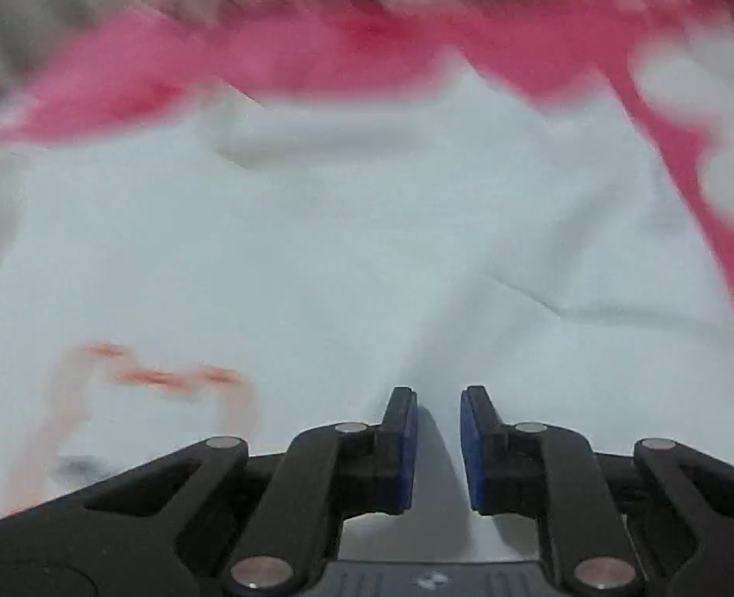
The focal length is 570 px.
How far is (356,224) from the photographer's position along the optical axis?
0.770 ft

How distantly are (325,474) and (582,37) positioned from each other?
0.318 metres

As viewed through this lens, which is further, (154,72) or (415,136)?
(154,72)

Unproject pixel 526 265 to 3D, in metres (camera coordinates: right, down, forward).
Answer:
(0.053, -0.011, 0.189)

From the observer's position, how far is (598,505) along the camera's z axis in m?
0.070

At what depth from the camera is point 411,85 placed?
1.030 feet

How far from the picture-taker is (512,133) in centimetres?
23.6

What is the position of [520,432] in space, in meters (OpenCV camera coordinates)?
(0.026, 0.024, 0.097)

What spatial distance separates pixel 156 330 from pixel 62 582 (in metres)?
0.192

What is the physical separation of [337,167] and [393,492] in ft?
0.647

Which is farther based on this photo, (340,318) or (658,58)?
(658,58)

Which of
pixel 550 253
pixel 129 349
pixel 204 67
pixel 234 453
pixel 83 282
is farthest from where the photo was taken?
pixel 204 67

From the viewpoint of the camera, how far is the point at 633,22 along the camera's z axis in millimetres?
305

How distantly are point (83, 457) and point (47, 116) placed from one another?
0.418 metres

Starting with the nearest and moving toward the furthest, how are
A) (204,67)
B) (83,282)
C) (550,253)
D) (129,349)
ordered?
(550,253) < (129,349) < (83,282) < (204,67)

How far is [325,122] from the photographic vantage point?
291 mm

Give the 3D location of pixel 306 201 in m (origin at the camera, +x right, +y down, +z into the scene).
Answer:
(-0.027, -0.043, 0.256)

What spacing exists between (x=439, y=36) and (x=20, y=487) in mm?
345

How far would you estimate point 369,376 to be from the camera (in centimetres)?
18.2

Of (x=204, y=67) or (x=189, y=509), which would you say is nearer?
(x=189, y=509)

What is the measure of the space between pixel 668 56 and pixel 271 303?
0.812ft

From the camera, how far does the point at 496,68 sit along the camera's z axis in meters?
0.304

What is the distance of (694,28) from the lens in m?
0.279
